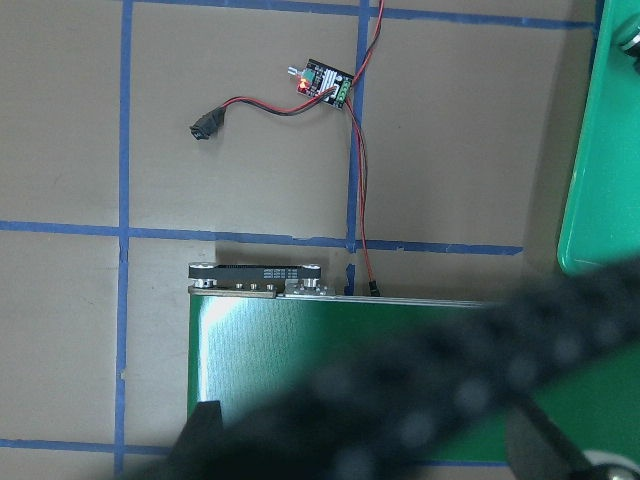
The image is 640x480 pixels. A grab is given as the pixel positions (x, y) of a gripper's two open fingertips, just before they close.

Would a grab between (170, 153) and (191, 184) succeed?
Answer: No

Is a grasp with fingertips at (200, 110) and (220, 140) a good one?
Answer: Yes

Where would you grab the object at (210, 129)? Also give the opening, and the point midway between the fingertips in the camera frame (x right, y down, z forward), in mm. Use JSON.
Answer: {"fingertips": [[196, 110], [224, 138]], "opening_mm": 39, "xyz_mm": [-115, -120, 474]}

